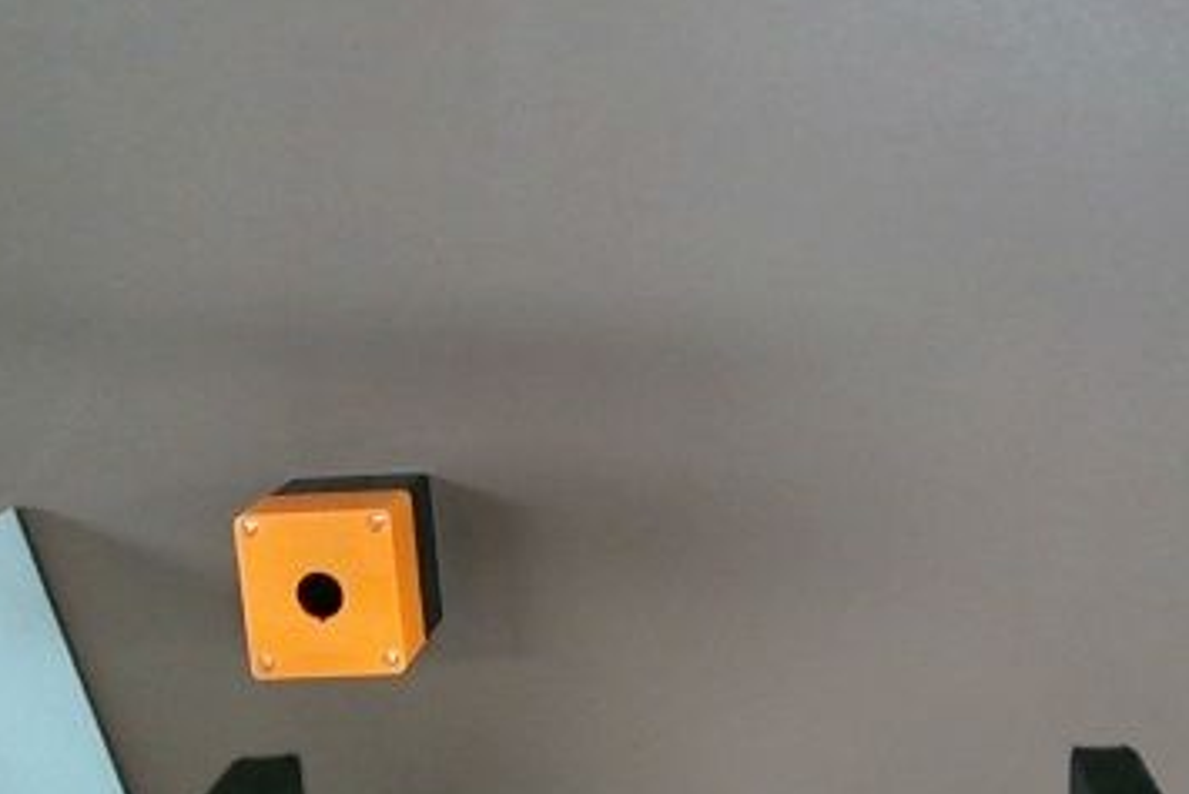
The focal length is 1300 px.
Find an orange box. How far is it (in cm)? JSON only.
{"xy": [339, 551], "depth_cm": 58.2}
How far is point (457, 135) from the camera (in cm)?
61.5
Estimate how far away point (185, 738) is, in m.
0.66
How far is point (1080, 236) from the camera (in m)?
0.61
